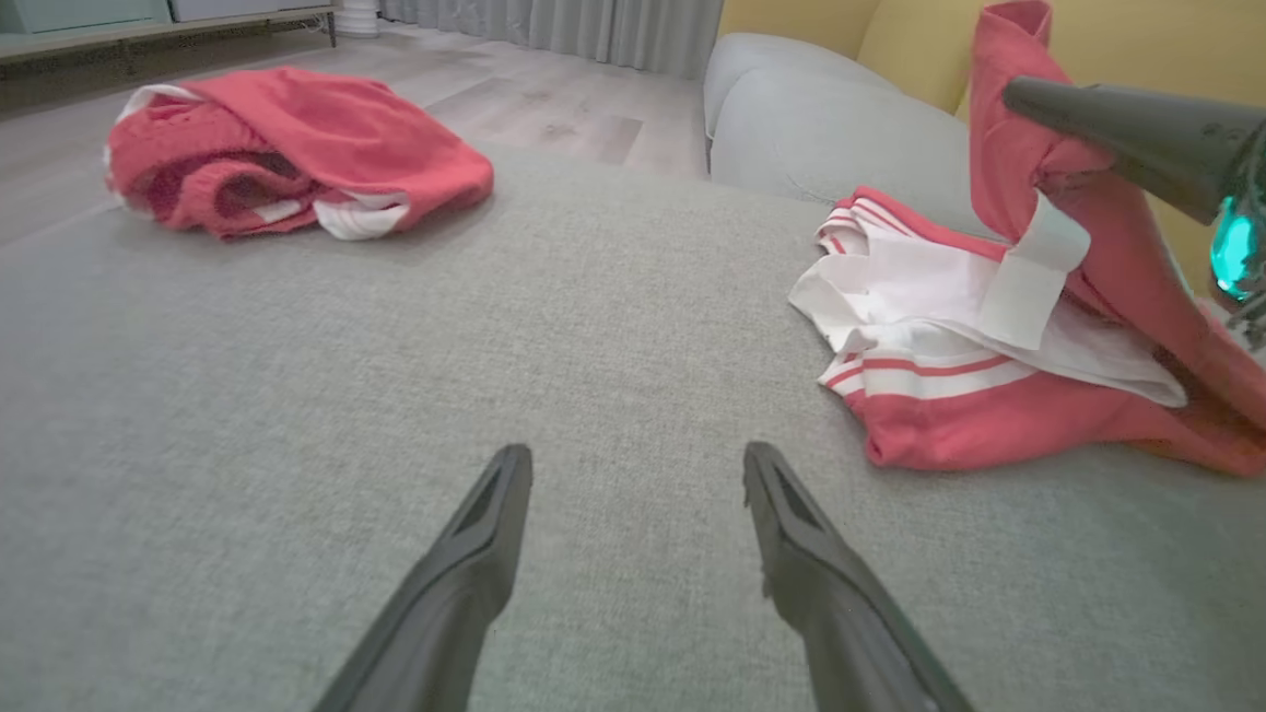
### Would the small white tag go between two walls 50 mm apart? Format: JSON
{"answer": true}

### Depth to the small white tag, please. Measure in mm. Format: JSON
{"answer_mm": 195}

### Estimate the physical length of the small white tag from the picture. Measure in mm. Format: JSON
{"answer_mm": 48}

